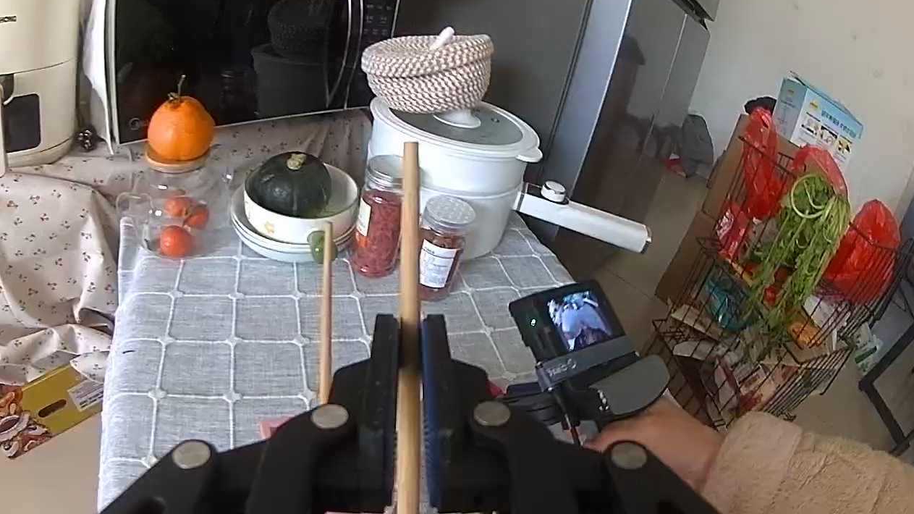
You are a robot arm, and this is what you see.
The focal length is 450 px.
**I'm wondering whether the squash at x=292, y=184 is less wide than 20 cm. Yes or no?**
yes

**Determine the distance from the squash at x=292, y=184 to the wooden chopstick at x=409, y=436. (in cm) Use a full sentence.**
Taking depth into account, the squash at x=292, y=184 and the wooden chopstick at x=409, y=436 are 44.3 cm apart.

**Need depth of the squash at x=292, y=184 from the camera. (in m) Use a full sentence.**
The range from the camera to the squash at x=292, y=184 is 0.528 m.

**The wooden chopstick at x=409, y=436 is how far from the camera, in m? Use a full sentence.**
From the viewpoint of this photo, the wooden chopstick at x=409, y=436 is 0.120 m away.

